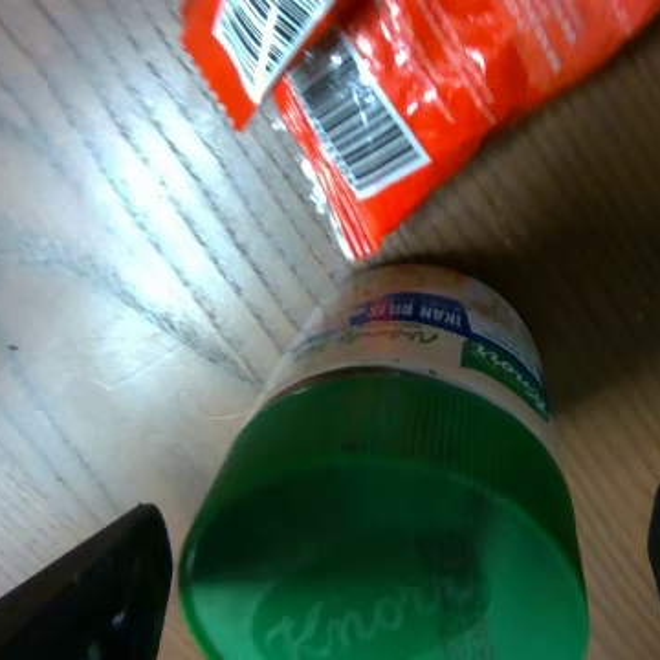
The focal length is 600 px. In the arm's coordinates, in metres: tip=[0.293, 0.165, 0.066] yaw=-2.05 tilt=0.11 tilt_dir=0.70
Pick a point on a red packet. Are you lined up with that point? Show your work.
Red packet: pixel (417, 74)
Spot straight below the gripper: (393, 545)
Offset right in the picture ≈ -0.001 m
Offset up in the picture ≈ 0.071 m
Picture right, in the arm's axes = (cos(yaw), sin(yaw)) = (cos(-2.05), sin(-2.05)) = (-0.461, -0.887)
Picture up, in the arm's axes = (-sin(yaw), cos(yaw)) = (0.887, -0.461)
Move = offset right × picture right + offset up × picture up = -0.001 × (-0.461, -0.887) + 0.071 × (0.887, -0.461) = (0.063, -0.032) m
New position = tip + move = (0.293, 0.165) + (0.063, -0.032) = (0.356, 0.133) m
Length of the move = √(0.063² + (-0.032)²) = 0.071 m
Lined up (within 0.02 m)? 0.071 ≥ 0.02, so no
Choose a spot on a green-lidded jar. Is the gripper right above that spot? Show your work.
Green-lidded jar: pixel (387, 459)
Spot straight below the gripper: (393, 545)
Offset right in the picture ≈ -0.001 m
Offset up in the picture ≈ 0.019 m
Picture right, in the arm's axes = (cos(yaw), sin(yaw)) = (cos(-2.05), sin(-2.05)) = (-0.461, -0.887)
Picture up, in the arm's axes = (-sin(yaw), cos(yaw)) = (0.887, -0.461)
Move = offset right × picture right + offset up × picture up = -0.001 × (-0.461, -0.887) + 0.019 × (0.887, -0.461) = (0.017, -0.008) m
New position = tip + move = (0.293, 0.165) + (0.017, -0.008) = (0.310, 0.157) m
Length of the move = √(0.017² + (-0.008)²) = 0.019 m
Lined up (within 0.02 m)? 0.019 < 0.02, so yes
